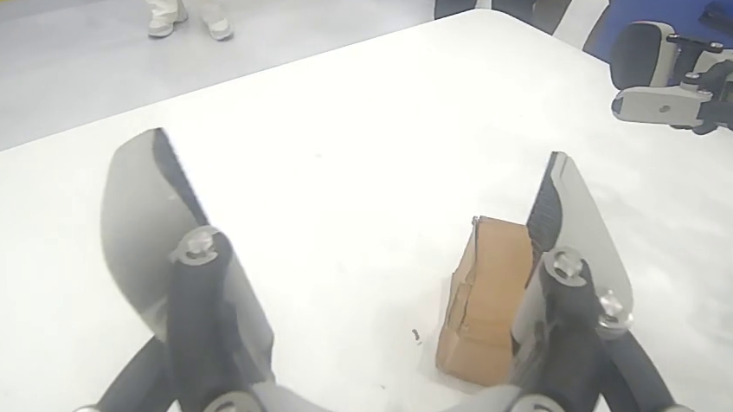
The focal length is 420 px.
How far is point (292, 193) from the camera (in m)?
0.40
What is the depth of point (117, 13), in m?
2.06
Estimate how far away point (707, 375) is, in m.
0.29
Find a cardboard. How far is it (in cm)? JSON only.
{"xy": [491, 277], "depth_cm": 24.7}
